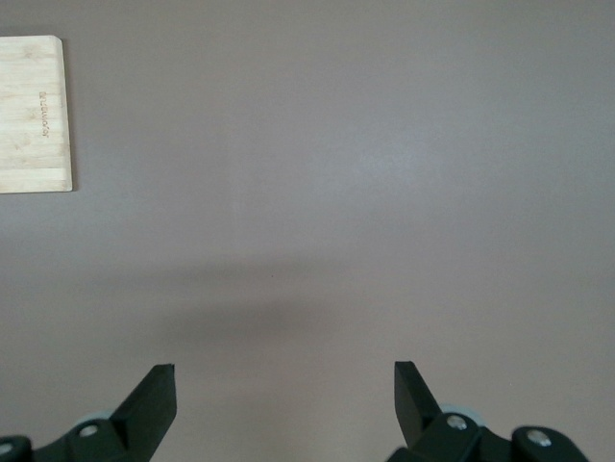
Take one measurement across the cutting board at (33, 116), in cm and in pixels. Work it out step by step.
Real span ≈ 24.0 cm
Edge pixels: (31, 37), (36, 191)
Apparent span = √((36 - 31)² + (191 - 37)²) = 154 px
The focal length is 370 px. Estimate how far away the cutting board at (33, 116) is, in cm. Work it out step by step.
Distance = focal length × real span / apparent span = 370 × 24.0 / 154 = 57.7 cm
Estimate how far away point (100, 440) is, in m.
0.100
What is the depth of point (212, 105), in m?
0.585
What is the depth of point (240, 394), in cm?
62.2
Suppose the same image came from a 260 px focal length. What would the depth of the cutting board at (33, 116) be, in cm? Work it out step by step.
Distance = focal length × real span / apparent span = 260 × 24.0 / 154 = 40.5 cm
